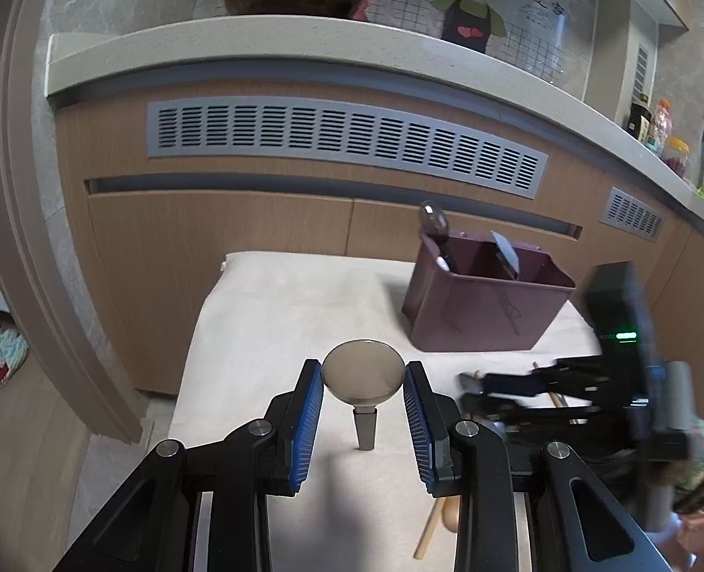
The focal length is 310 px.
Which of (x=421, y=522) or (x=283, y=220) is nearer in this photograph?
(x=421, y=522)

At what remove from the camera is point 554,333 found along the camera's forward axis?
379 mm

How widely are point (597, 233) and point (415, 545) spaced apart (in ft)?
2.076

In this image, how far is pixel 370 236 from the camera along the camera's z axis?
1.512ft

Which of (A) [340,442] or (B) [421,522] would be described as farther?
(A) [340,442]

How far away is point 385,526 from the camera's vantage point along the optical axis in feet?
0.579

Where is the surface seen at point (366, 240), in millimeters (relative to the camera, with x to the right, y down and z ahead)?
(22, -68, 464)

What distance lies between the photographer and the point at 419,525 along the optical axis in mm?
178

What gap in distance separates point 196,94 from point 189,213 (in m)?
0.173

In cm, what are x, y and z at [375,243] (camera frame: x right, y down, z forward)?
(3.6, -6.4, 46.9)

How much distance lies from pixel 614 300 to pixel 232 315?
34.2cm

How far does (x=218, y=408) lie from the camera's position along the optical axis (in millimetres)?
239

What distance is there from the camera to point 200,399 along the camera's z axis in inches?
9.48

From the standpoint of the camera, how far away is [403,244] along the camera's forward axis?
0.473m

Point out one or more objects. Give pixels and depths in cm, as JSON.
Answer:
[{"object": "wooden spoon", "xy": [449, 513], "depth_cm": 18.4}, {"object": "maroon utensil bin", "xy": [482, 303], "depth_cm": 28.9}, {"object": "cloth-covered table", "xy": [269, 329], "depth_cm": 32.4}, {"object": "metal ladle-like spoon", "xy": [363, 374], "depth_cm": 11.8}]

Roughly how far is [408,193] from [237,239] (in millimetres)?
259

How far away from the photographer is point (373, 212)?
0.439 m

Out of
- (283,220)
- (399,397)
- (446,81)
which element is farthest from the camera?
(283,220)
